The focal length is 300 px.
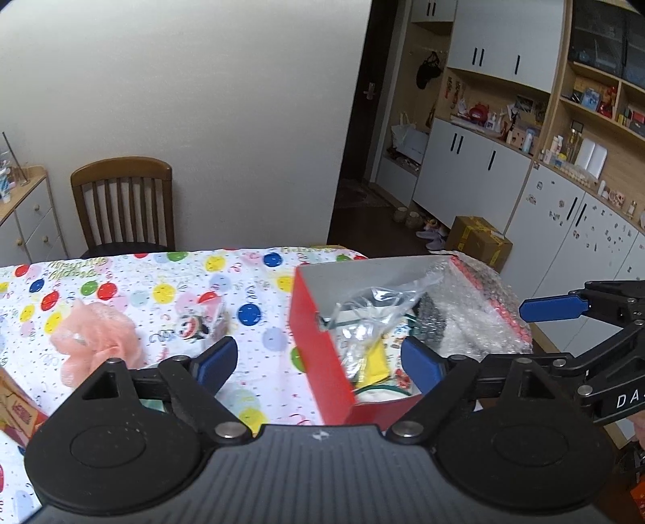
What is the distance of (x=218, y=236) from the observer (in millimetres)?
1304

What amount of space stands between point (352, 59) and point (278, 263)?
0.98m

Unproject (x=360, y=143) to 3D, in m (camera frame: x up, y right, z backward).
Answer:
(1.317, 0.427, -2.979)

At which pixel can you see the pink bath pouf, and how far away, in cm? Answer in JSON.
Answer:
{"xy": [96, 330], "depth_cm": 27.6}

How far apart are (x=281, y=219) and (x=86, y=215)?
88.6 cm

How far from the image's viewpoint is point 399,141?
9.136 ft

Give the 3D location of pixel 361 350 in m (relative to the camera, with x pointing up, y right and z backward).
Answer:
(-0.098, 0.050, -0.349)

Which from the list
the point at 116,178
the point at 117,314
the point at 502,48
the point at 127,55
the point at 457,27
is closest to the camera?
the point at 117,314

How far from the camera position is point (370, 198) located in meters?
2.93

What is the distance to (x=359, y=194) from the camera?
297.3 cm

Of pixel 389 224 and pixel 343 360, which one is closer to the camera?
pixel 343 360

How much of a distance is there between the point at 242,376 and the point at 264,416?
6.6cm

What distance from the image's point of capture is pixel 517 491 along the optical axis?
34 mm

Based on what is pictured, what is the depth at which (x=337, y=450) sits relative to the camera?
5.2 centimetres

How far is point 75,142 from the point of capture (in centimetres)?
79.1

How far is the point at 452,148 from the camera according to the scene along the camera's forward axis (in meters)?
2.07

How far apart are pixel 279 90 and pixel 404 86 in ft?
7.11

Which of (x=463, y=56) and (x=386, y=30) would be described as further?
(x=386, y=30)
